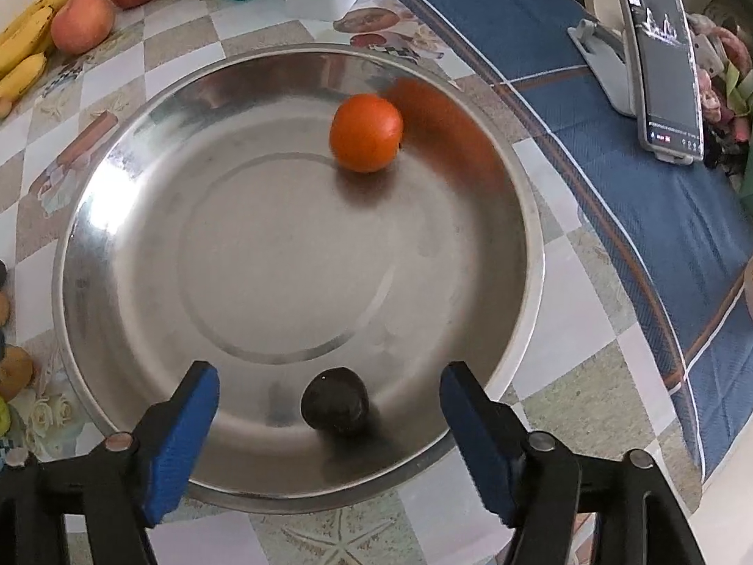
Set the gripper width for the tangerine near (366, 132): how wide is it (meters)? 0.037 m
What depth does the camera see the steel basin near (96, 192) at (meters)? 0.178 m
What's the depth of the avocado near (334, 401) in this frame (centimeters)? 13.7 cm
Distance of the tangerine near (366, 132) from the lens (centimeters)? 17.0 cm
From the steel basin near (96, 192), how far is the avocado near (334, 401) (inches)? 6.6 in
